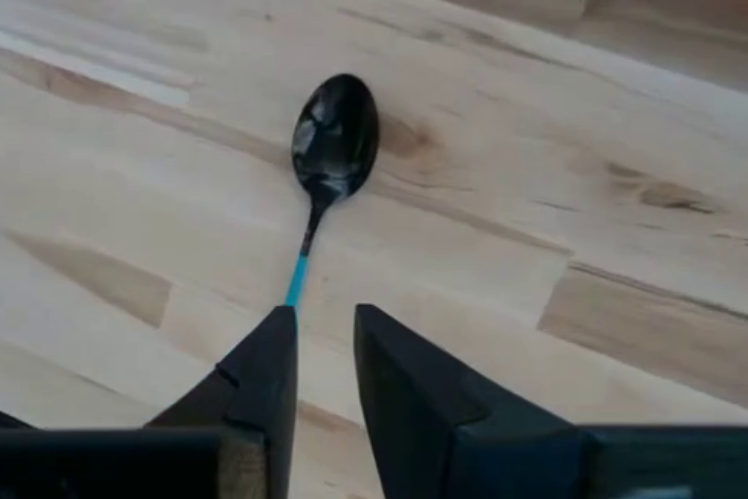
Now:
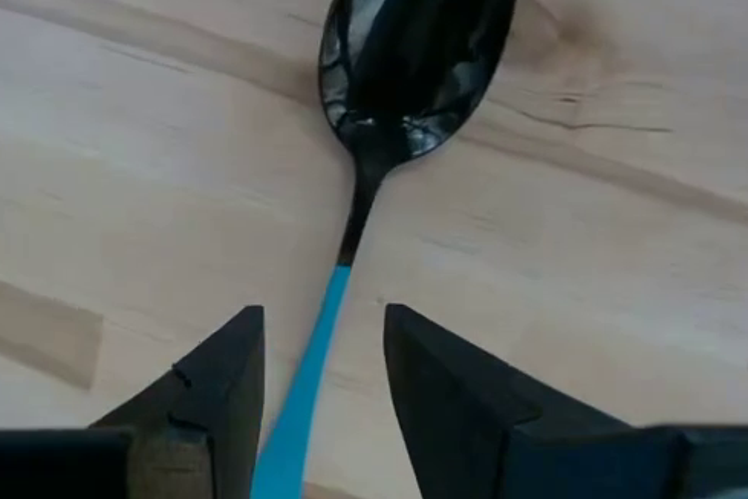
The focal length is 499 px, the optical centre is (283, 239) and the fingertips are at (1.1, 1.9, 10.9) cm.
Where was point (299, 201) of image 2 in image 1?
[280, 219]
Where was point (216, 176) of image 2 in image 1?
[236, 204]
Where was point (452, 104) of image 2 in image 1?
[354, 172]
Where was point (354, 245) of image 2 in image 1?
[309, 244]
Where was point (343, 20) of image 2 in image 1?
[304, 128]
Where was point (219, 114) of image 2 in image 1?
[240, 172]
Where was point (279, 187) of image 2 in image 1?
[270, 211]
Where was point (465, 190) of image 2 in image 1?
[369, 217]
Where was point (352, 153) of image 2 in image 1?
[310, 196]
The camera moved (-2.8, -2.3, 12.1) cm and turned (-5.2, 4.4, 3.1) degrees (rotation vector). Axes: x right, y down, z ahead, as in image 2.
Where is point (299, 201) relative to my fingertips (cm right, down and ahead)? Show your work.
In image 1: (280, 219)
Lens distortion: small
Without the rotation = (280, 219) rotated by (5.2, -4.4, -3.1) degrees = (239, 174)
Shift in x = 239 - 299 = -60 px
Pixels from centre = 239 - 283 = -44 px
Depth = (focal length * move right - pixels from centre * move ahead) / shift = (499 * (-2.8) - (-44) * 12.1) / (-60) = (-1397.2 - (-532.4)) / (-60) = -864.8 / (-60) = 14.4 cm
Right of the camera = (x - centre x) * depth / focal length = (299 - 283) * 14.4 / 499 = 0.5 cm
Down from the camera = (y - centre y) * depth / focal length = (201 - 239) * 14.4 / 499 = -1.1 cm
From the fingertips = (right, down, depth) - fingertips = (0.5, -1.1, 14.4) - (1.1, 1.9, 10.9) = (-0.6, -3.0, 3.5) cm
Between the fingers? no
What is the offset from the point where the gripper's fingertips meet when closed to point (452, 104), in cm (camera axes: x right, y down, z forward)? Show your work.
In image 1: (354, 172)
Lens distortion: small
Without the rotation = (354, 172) rotated by (5.2, -4.4, -3.1) degrees = (311, 123)
Shift in x = 311 - 452 = -141 px
Pixels from centre = 311 - 283 = 28 px
Depth = (focal length * move right - pixels from centre * move ahead) / shift = (499 * (-2.8) - 28 * 12.1) / (-141) = (-1397.2 - 338.8) / (-141) = -1736 / (-141) = 12.3 cm
Right of the camera = (x - centre x) * depth / focal length = (452 - 283) * 12.3 / 499 = 4.2 cm
Down from the camera = (y - centre y) * depth / focal length = (104 - 239) * 12.3 / 499 = -3.3 cm
From the fingertips = (right, down, depth) - fingertips = (4.2, -3.3, 12.3) - (1.1, 1.9, 10.9) = (3.1, -5.2, 1.4) cm
Between the fingers? no
